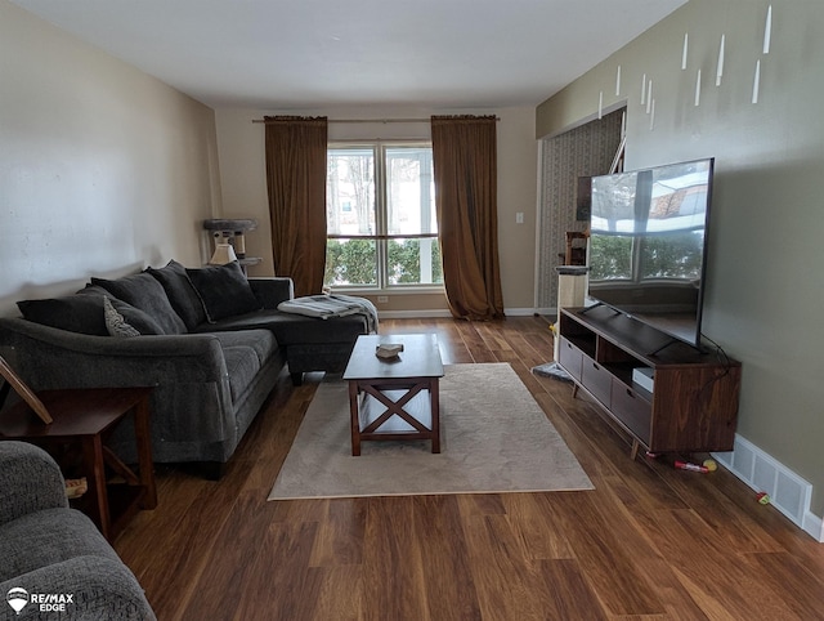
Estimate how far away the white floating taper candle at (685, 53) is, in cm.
293.6
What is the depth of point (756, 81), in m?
2.38
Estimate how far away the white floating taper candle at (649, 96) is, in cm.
336.7
